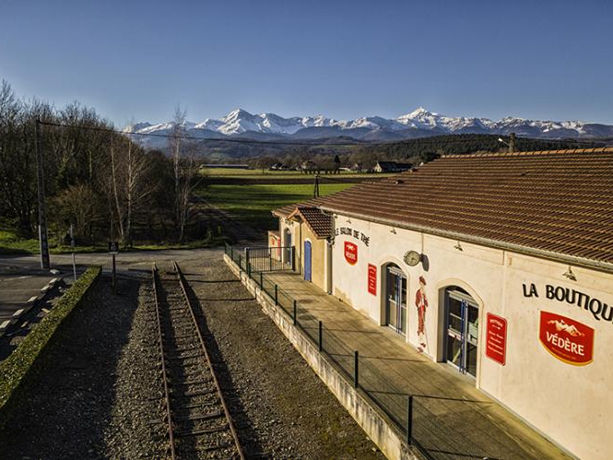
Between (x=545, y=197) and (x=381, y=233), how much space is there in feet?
16.0

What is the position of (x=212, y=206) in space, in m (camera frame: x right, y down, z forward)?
(-11.85, -2.90, 61.78)

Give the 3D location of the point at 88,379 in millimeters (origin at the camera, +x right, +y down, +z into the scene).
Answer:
(-5614, 3855, 12640)

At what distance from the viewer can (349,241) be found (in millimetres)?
17114

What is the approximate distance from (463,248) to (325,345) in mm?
4623

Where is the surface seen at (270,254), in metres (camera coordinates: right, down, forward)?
(-1.96, 1.36, 26.74)

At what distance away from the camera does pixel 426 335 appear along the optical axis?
12524mm

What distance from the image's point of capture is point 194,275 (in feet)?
86.4

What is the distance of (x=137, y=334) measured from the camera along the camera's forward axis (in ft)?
54.5

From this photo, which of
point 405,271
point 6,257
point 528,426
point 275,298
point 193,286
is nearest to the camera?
point 528,426

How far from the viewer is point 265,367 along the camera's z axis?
13.5 m

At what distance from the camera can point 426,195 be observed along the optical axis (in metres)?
15.1

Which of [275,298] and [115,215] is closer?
[275,298]

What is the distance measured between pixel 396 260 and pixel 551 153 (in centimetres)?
520

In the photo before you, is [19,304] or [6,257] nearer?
[19,304]

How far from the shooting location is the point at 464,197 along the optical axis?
44.0 ft

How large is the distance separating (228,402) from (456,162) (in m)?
11.6

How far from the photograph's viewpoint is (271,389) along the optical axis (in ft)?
39.8

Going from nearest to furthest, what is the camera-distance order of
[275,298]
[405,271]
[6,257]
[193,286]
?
[405,271]
[275,298]
[193,286]
[6,257]

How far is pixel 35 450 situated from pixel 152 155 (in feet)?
137

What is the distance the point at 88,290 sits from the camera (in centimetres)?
2005

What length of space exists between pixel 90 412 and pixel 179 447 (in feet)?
8.98

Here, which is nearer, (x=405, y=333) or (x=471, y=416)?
(x=471, y=416)
